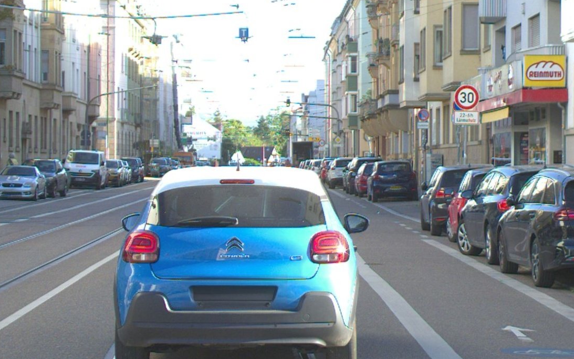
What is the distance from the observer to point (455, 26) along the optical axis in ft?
246

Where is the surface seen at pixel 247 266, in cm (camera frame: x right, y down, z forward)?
(-26, 56, 1173)

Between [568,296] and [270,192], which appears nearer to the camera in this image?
[270,192]

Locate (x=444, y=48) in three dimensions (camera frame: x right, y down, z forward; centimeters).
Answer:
(653, -541, 7484)

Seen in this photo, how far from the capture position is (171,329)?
38.2 ft

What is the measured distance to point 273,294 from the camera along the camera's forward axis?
11.7 meters

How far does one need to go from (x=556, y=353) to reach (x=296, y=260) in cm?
381

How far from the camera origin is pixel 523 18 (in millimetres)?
57204

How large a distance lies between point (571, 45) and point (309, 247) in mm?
35066

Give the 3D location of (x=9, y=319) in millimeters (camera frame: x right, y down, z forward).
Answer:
(-2624, 1318, 17087)

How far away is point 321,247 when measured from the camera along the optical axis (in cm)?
1182

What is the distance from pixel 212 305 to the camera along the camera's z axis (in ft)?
38.4

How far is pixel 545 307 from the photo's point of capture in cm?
1937

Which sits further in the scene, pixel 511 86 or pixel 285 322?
pixel 511 86

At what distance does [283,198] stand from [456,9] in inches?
2502

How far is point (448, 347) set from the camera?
49.1 feet

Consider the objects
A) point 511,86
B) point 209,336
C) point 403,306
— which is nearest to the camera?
point 209,336

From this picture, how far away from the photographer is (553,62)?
149ft

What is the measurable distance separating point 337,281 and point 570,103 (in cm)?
3761

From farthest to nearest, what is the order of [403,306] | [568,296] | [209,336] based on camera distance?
[568,296]
[403,306]
[209,336]

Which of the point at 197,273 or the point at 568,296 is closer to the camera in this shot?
the point at 197,273

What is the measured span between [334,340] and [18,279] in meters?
11.7

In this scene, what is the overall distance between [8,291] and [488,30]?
148 feet
